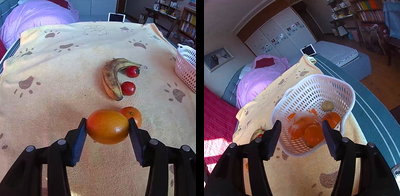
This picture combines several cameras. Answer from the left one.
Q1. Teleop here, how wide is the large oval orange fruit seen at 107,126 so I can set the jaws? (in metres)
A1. About 0.042 meters, judging by the image.

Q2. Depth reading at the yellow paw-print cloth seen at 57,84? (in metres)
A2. About 0.216 meters from the camera.

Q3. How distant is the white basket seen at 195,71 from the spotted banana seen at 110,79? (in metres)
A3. Approximately 0.208 meters.

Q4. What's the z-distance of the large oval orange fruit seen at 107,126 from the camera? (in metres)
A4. Its depth is about 0.100 meters.

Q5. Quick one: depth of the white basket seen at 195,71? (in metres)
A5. It's 0.207 meters away.

